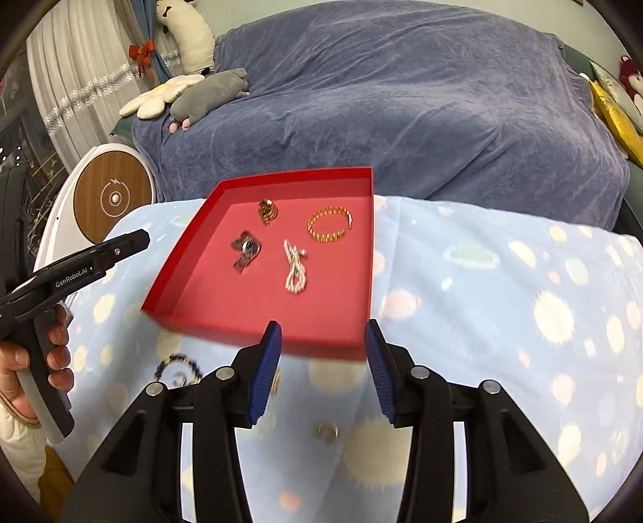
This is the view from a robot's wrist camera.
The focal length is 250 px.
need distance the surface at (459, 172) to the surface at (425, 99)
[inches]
10.2 inches.
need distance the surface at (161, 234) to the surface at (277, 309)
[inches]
12.0 inches.
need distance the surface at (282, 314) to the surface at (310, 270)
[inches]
2.3 inches.
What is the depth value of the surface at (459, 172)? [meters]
0.631 meters.
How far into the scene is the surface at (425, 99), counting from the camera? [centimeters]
61.6 centimeters.
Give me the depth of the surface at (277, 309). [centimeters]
25.4 centimeters.
